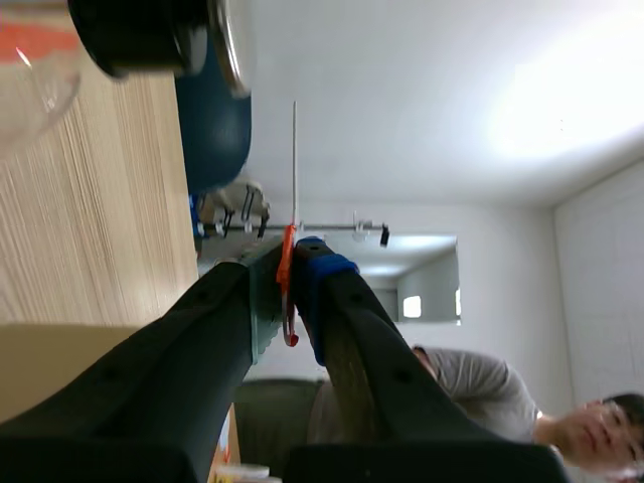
Query: Estimate the extra distance from the camera to the surface at (500, 329) compared with the surface at (381, 95).
Result: 1.01 m
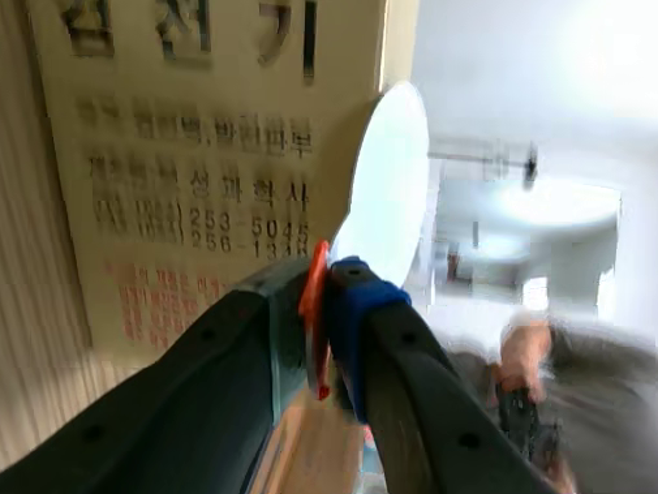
Query: Estimate the extra distance from the camera to the surface at (353, 270) compared with the surface at (123, 413).
Result: 0.04 m
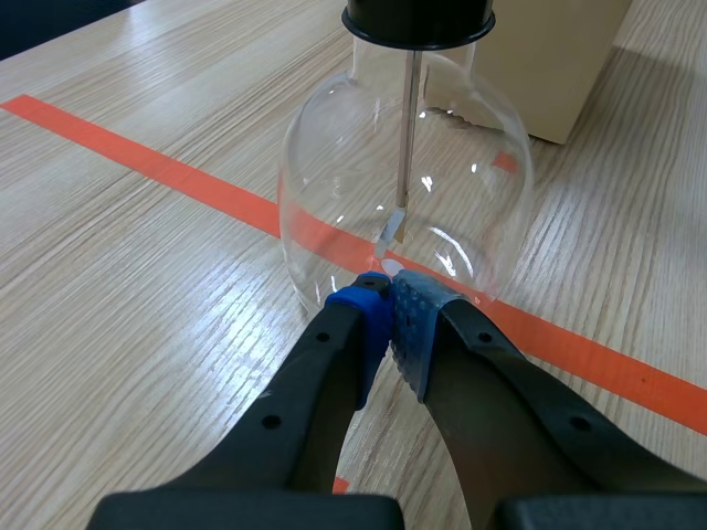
Query: Estimate the extra distance from the camera to the surface at (136, 130) compared with the surface at (444, 331).
Result: 0.17 m
